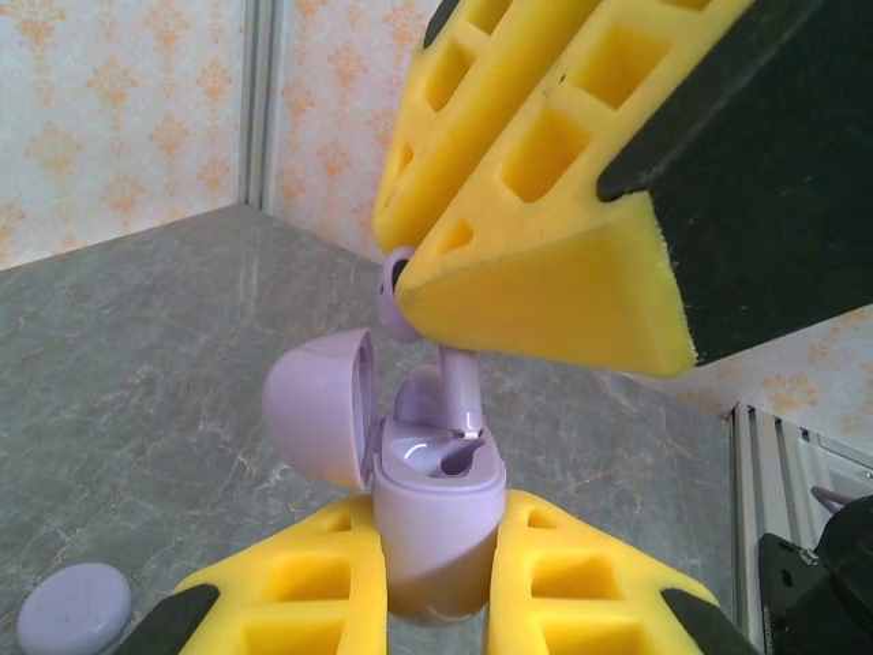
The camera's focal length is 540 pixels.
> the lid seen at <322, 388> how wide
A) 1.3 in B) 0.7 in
B
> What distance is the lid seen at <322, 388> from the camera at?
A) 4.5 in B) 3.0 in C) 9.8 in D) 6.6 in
B
